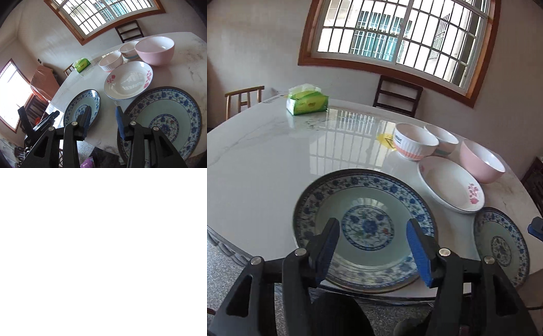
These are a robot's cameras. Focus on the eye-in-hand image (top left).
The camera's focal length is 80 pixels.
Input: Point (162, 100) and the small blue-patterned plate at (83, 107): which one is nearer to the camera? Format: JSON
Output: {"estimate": "point (162, 100)"}
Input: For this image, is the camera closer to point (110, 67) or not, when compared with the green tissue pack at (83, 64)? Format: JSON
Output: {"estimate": true}
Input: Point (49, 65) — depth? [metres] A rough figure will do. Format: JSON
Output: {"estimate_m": 2.04}
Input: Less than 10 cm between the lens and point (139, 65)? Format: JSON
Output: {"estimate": false}
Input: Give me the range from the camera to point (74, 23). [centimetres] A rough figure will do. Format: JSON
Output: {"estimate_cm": 107}
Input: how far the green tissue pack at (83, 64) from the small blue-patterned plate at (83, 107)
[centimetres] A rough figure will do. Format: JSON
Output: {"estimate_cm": 43}
